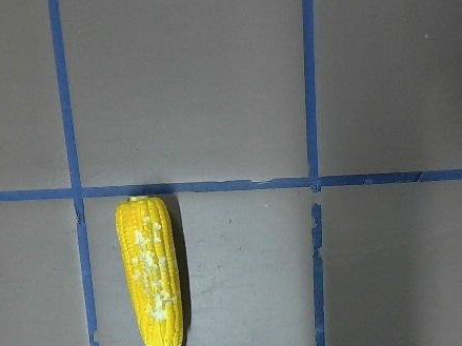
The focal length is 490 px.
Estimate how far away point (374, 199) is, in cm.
48.0
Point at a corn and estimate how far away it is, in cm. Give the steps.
Position in the image: (142, 217)
Opposite edges: (129, 289), (178, 281)
Span in the image = √((178 - 129)² + (289 - 281)²) = 50 px
True span ≈ 4.6 cm
Distance from the camera = focal length × true span / span in the image = 490 × 4.6 / 50 = 45.1 cm
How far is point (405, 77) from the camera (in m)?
0.457
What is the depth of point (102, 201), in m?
0.488
